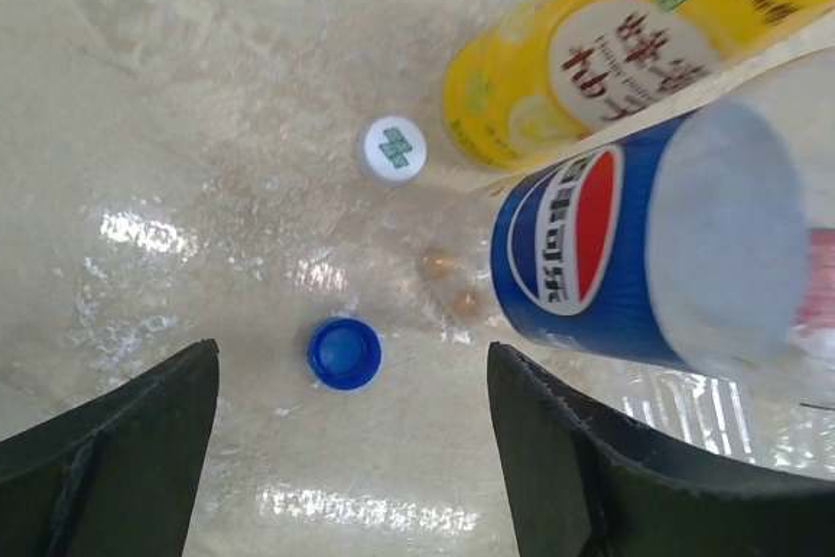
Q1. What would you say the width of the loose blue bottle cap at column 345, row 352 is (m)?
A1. approx. 0.032m

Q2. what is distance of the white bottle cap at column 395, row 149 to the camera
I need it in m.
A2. approx. 0.246m

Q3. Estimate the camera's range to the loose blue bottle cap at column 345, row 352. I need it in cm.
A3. approx. 24.5cm

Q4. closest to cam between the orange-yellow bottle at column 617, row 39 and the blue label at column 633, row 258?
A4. the blue label

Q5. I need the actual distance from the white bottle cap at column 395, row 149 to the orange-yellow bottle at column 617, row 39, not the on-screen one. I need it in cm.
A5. approx. 11.0cm

